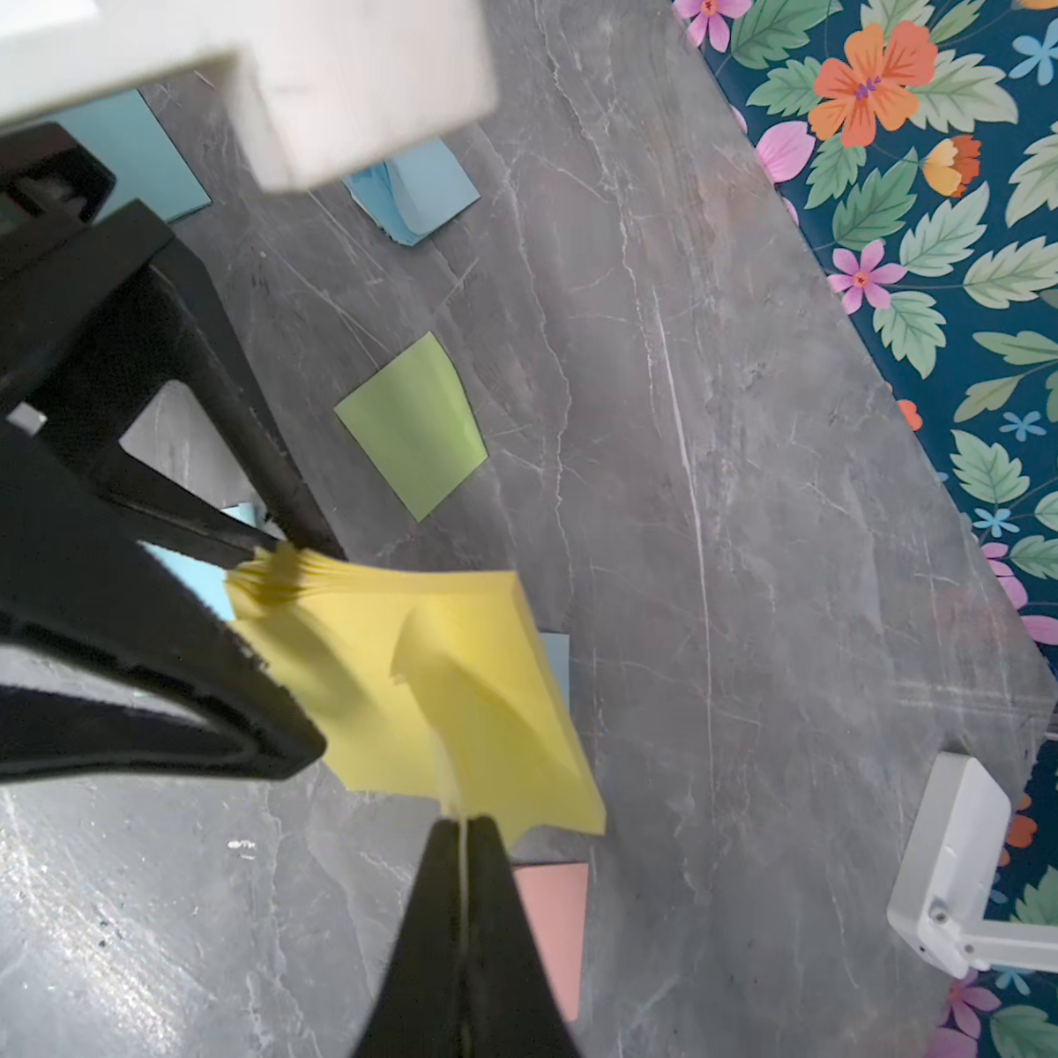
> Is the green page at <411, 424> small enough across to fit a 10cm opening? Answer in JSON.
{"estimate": true}
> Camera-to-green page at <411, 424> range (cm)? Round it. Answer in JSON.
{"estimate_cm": 34}
